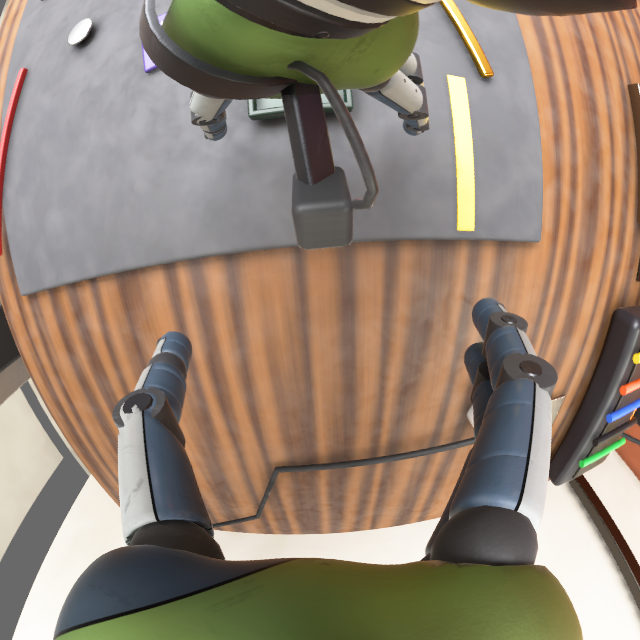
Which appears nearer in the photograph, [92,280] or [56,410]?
[92,280]

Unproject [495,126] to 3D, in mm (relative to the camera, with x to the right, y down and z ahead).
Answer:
(175, -192, 202)

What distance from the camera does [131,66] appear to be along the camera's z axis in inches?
6.51

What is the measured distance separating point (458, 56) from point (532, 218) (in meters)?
0.188

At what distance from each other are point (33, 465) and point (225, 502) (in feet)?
7.773

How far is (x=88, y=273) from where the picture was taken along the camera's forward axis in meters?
0.254

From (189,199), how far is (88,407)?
1.266ft

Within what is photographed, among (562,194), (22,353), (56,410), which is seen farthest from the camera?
(56,410)

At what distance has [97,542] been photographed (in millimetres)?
657

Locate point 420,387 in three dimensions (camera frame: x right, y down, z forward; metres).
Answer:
(0.125, 0.084, 0.335)

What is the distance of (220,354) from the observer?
12.24 inches

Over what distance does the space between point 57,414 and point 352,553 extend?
3.073ft

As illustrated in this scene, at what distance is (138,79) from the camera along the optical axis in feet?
0.571

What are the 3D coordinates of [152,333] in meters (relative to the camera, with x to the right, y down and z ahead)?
(-0.198, 0.016, 0.299)

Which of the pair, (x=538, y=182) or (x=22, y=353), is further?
(x=22, y=353)

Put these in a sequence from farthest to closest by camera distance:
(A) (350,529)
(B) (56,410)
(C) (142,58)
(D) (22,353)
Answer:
(A) (350,529) → (B) (56,410) → (D) (22,353) → (C) (142,58)

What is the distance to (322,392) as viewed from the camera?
334 mm

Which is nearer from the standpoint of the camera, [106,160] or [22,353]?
[106,160]

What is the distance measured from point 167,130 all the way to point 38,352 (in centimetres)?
41.2

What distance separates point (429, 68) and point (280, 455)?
19.69 inches

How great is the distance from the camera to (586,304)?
29.4 cm

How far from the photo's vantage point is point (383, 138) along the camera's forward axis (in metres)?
0.214

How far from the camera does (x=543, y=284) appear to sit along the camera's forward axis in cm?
28.3
